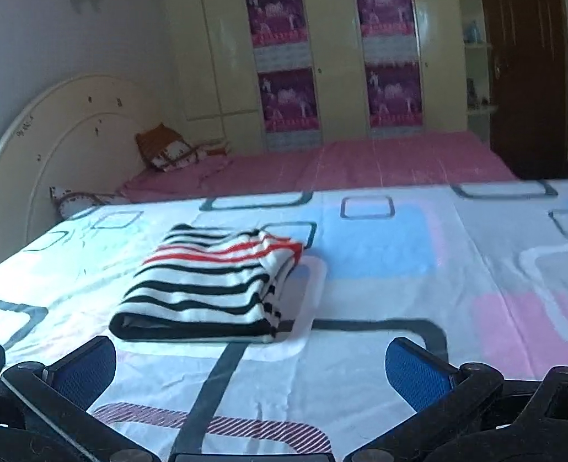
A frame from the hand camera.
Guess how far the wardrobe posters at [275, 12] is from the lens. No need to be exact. I'd estimate 2.54 m.
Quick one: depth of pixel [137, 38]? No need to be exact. It's 2.22 m away.
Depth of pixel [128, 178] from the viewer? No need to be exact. 2.03 m, roughly.
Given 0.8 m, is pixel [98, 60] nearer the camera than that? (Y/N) N
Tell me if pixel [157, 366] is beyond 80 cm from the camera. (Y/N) N
